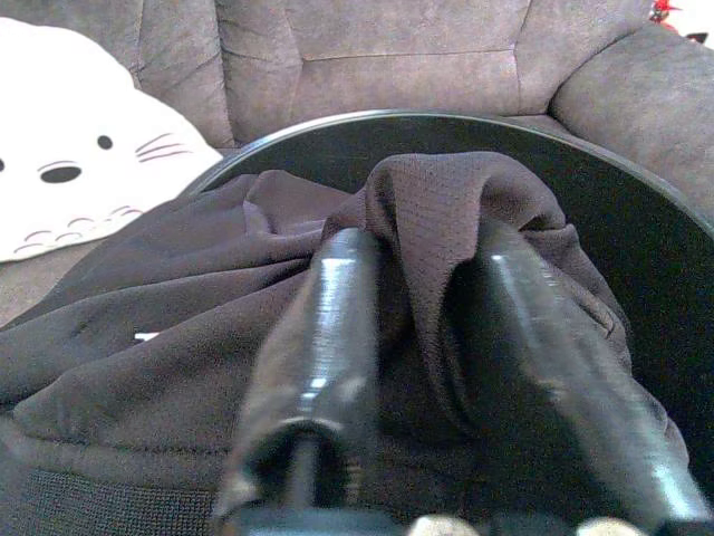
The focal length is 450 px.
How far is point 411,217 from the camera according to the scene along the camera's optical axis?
0.257ft

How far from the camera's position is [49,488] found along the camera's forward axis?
10.8 centimetres

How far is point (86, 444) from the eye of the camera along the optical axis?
10.9 centimetres

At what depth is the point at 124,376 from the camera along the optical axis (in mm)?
108

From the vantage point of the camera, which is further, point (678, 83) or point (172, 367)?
point (678, 83)

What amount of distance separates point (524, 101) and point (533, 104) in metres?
0.025

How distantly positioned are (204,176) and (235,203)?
37mm

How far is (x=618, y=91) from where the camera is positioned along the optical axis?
0.823 metres

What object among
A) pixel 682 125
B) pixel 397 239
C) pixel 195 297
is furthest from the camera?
pixel 682 125

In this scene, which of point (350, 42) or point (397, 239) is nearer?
point (397, 239)

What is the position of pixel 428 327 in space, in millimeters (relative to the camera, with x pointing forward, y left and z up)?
(75, -12, -11)

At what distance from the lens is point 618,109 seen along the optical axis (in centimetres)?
80.7

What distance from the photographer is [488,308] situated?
0.067 meters

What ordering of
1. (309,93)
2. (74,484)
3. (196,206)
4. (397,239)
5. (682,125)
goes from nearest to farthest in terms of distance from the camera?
(397,239)
(74,484)
(196,206)
(682,125)
(309,93)

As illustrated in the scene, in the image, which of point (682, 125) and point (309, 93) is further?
point (309, 93)

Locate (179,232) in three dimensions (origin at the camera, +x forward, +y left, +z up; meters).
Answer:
(0.201, 0.079, 0.014)

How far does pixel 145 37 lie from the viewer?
78.3 centimetres

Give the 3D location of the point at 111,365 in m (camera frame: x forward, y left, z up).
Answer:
(0.111, 0.061, -0.025)

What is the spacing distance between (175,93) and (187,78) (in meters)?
0.035

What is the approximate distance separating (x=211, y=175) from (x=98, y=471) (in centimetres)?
18.0

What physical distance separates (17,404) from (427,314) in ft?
0.401

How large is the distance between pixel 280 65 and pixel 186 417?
0.838 m

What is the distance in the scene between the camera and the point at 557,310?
62 mm
